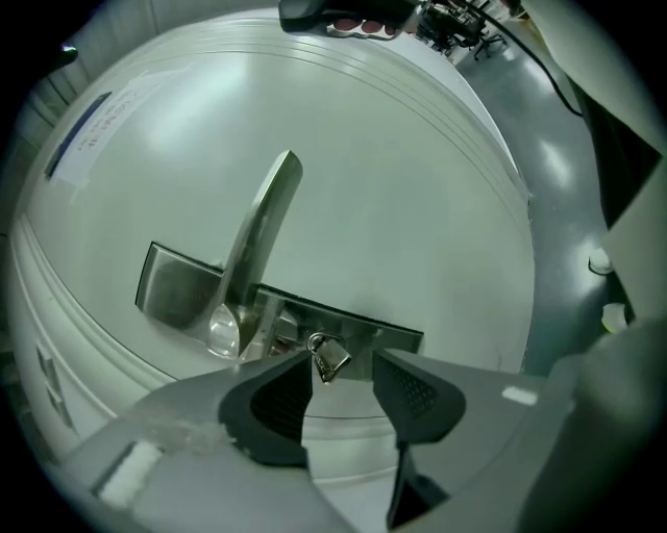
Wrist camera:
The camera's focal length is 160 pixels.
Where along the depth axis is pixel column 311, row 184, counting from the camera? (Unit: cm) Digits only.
15.5
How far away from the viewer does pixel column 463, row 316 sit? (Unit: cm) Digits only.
20.6
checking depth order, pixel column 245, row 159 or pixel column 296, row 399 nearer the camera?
pixel column 296, row 399
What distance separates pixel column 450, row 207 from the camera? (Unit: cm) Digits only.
21.0
